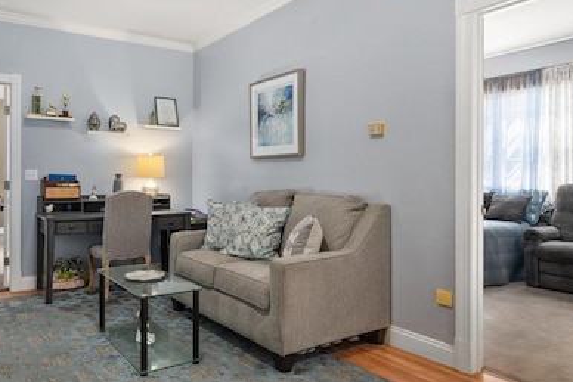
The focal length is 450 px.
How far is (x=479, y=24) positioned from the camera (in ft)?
8.83

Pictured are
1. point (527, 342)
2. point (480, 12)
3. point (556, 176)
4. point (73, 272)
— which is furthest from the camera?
point (556, 176)

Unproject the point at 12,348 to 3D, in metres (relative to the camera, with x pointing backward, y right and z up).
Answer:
(-2.62, -1.75, -1.02)

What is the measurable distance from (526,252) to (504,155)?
1.62 metres

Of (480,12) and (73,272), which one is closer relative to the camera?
(480,12)

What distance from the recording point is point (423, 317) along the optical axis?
294 centimetres

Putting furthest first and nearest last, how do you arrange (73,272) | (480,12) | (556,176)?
(556,176), (73,272), (480,12)

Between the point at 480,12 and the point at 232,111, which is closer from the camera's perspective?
the point at 480,12

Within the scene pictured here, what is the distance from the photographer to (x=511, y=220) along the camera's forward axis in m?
5.41

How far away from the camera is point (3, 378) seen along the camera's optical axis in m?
2.23

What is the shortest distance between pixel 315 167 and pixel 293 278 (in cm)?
130

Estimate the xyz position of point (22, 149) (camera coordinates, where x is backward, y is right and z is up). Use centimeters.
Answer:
(-399, -257, 40)

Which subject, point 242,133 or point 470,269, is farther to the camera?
point 242,133

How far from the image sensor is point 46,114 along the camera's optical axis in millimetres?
4071

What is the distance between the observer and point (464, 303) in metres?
2.72

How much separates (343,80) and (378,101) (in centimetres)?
38

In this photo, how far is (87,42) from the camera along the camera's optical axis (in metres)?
4.39

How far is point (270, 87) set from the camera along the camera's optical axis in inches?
157

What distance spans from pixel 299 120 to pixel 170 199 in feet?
6.71

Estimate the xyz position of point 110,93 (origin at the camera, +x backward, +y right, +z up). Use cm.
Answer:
(-455, -190, 105)

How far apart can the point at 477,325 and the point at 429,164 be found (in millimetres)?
956

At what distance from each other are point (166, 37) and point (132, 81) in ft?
2.14

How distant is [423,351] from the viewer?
2.92 metres
